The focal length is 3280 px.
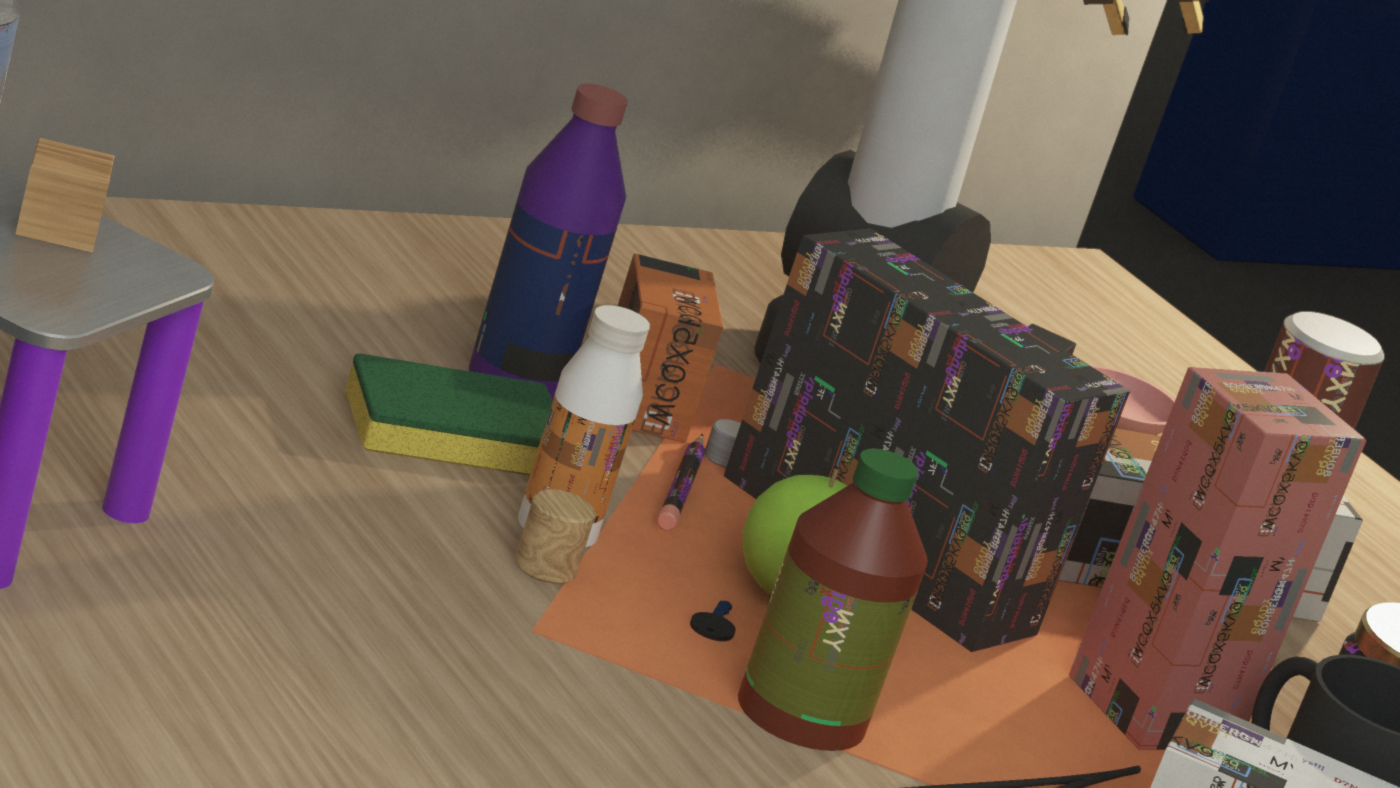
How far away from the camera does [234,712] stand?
151.1 centimetres

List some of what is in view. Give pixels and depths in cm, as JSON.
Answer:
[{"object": "bottle", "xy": [592, 415], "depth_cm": 172.6}, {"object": "cylinder", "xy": [554, 536], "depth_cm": 170.4}]

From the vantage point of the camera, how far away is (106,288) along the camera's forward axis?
1.555 m

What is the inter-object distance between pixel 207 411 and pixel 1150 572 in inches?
20.30

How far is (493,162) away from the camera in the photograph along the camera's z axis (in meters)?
2.187

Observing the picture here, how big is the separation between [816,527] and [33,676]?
0.385m

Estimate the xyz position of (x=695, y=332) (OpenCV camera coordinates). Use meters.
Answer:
(-0.003, -0.036, 1.895)

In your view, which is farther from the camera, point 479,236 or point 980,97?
point 479,236

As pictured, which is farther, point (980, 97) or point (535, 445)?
point (980, 97)

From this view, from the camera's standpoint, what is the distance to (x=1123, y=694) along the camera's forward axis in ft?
5.750

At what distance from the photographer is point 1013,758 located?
169.1 cm

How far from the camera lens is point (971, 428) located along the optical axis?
177.0cm

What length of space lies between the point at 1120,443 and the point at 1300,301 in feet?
9.622

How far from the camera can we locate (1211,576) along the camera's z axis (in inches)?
66.86

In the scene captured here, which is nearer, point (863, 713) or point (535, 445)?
point (863, 713)

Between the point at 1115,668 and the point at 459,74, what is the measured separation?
0.644 m

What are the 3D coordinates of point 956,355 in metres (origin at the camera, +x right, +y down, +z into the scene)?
(0.139, -0.021, 1.772)

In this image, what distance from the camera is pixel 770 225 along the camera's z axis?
2337 millimetres
